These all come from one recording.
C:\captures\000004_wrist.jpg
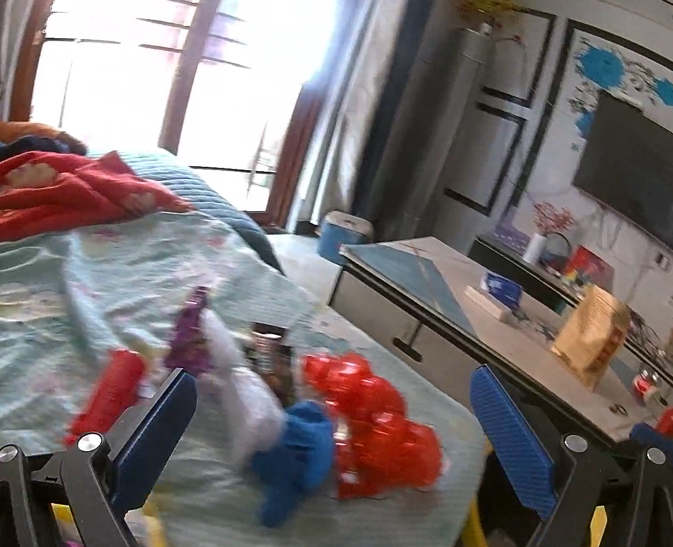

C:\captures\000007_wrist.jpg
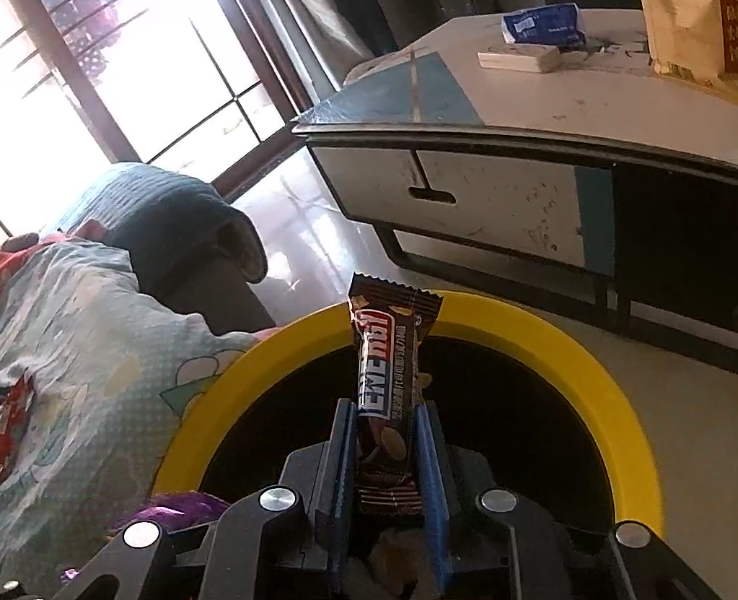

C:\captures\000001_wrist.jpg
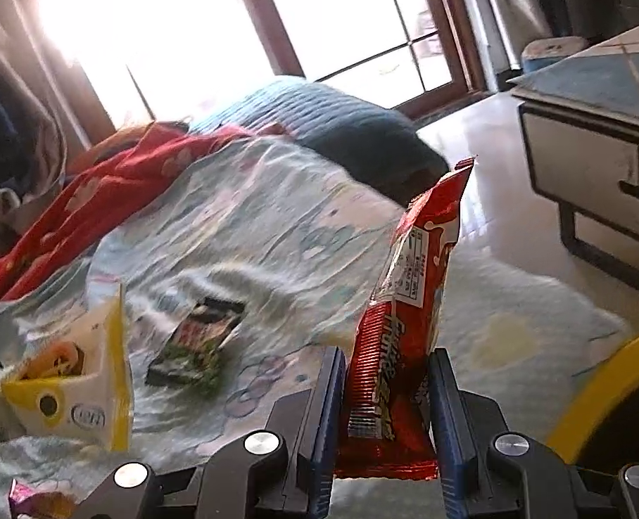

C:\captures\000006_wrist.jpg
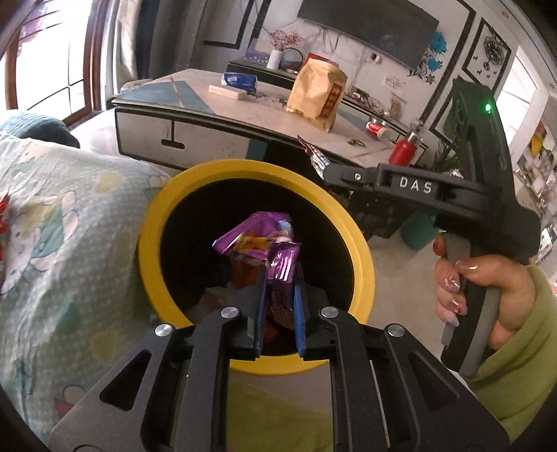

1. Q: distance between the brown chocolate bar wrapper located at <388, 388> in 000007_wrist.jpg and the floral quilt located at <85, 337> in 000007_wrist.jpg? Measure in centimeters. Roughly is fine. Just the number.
30
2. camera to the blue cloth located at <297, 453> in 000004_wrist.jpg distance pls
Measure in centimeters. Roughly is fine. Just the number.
19
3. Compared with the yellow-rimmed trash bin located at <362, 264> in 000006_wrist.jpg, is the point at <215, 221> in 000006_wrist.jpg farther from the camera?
Yes.
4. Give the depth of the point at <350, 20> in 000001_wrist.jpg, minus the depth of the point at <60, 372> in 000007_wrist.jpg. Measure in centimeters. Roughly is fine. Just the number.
141
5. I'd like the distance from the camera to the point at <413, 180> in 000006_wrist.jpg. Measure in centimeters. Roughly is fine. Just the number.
10
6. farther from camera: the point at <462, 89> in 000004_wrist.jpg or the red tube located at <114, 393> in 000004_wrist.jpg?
point at <462, 89> in 000004_wrist.jpg
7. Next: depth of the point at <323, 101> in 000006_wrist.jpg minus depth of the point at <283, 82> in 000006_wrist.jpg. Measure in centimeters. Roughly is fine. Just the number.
-88
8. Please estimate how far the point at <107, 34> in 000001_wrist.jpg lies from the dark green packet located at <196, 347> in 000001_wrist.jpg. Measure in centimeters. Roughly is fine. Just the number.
167
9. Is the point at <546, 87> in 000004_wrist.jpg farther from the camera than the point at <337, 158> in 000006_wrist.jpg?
Yes.
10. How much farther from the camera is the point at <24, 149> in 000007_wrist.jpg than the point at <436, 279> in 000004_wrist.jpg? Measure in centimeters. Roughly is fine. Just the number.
25
